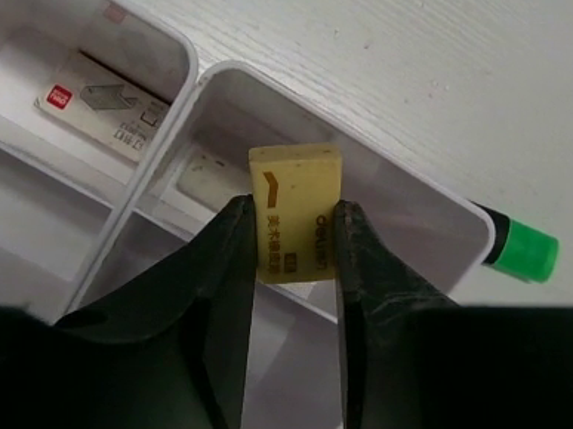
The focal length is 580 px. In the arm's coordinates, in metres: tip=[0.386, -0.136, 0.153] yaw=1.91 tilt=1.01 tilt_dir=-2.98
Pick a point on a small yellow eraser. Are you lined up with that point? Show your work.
Small yellow eraser: pixel (295, 178)
Going straight down, the gripper lands at: (296, 213)
Offset right in the picture: about -0.004 m
Offset up in the picture: about 0.008 m
Picture right, in the arm's axes = (cos(yaw), sin(yaw)) = (cos(1.91), sin(1.91)) = (-0.333, 0.943)
Picture up, in the arm's axes = (-sin(yaw), cos(yaw)) = (-0.943, -0.333)
Move = offset right * picture right + offset up * picture up = -0.004 * (-0.333, 0.943) + 0.008 * (-0.943, -0.333) = (-0.006, -0.006) m
New position = tip + move = (0.386, -0.136) + (-0.006, -0.006) = (0.380, -0.142) m
Distance to move = sqrt((-0.006)^2 + (-0.006)^2) = 0.008 m
Lined up (within 0.02 m)? 0.008 < 0.02, so yes
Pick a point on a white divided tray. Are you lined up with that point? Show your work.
White divided tray: pixel (410, 188)
Going straight down, the gripper lands at: (296, 213)
Offset right in the picture: about 0.038 m
Offset up in the picture: about 0.007 m
Picture right, in the arm's axes = (cos(yaw), sin(yaw)) = (cos(1.91), sin(1.91)) = (-0.333, 0.943)
Picture up, in the arm's axes = (-sin(yaw), cos(yaw)) = (-0.943, -0.333)
Move = offset right * picture right + offset up * picture up = 0.038 * (-0.333, 0.943) + 0.007 * (-0.943, -0.333) = (-0.019, 0.034) m
New position = tip + move = (0.386, -0.136) + (-0.019, 0.034) = (0.367, -0.102) m
Distance to move = sqrt((-0.019)^2 + 0.034^2) = 0.039 m
Lined up (within 0.02 m)? 0.039 >= 0.02, so no
